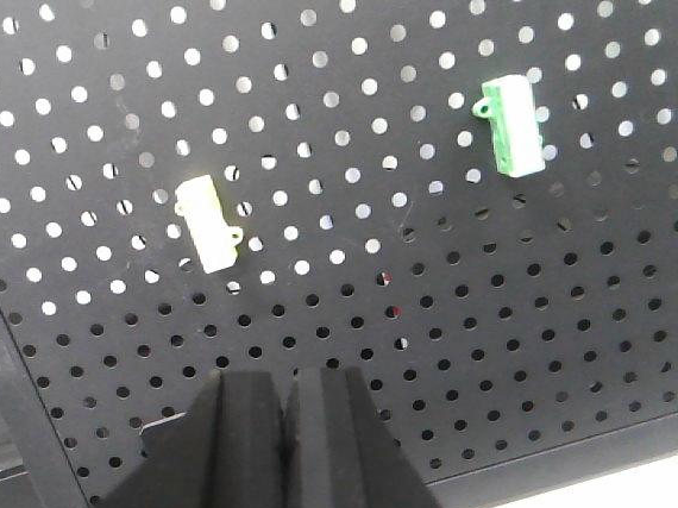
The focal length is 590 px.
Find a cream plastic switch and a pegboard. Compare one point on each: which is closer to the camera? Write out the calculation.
Cream plastic switch: at (217, 238), depth ≈ 23.1 cm
Pegboard: at (502, 308), depth ≈ 26.7 cm
Compare the depths: 23.1 < 26.7
Closer to the camera: cream plastic switch
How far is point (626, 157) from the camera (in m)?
0.24
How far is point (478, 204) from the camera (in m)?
0.25
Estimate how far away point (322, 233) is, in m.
0.25
